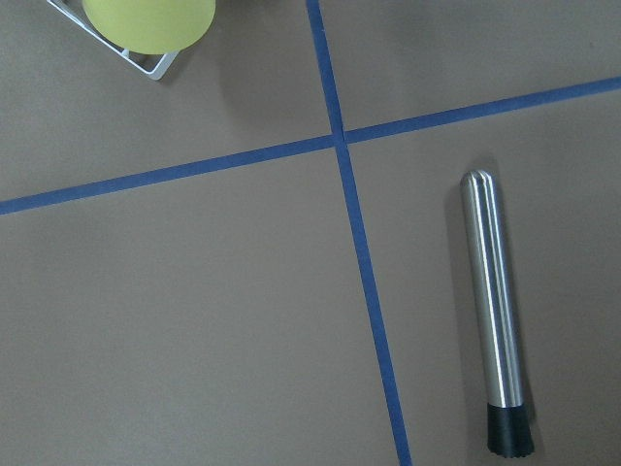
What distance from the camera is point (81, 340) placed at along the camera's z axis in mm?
349

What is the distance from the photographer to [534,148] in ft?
1.141

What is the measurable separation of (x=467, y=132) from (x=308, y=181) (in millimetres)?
128

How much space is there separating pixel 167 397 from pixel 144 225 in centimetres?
13.4

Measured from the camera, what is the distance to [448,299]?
1.146 ft

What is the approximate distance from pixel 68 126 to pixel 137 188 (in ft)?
0.233

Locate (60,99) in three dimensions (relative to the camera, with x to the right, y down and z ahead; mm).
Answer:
(-192, -105, 346)

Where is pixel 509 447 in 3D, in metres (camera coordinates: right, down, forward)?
(0.145, 0.154, 0.328)

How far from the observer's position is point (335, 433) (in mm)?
350

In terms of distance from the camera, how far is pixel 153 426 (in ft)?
1.148

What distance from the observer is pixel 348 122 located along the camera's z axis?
34.7 centimetres

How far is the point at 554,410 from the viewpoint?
35.1 cm

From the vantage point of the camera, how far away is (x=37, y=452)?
0.350m

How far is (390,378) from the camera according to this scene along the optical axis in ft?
1.147

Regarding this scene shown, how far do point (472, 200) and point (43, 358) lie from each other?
13.74 inches

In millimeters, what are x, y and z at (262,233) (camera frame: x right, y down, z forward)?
(-37, -2, 348)

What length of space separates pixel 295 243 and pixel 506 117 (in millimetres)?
189

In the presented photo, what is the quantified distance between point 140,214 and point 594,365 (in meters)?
0.371
